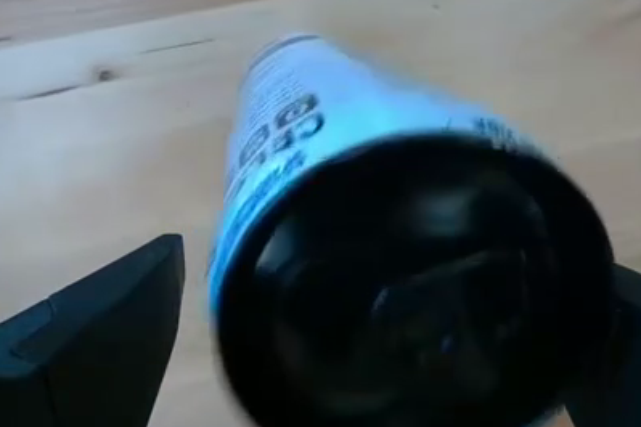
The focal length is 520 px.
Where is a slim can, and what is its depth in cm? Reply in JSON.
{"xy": [408, 276], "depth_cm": 6.7}
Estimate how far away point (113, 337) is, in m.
0.08
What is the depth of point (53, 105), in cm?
20.7
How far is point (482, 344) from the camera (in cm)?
7.1
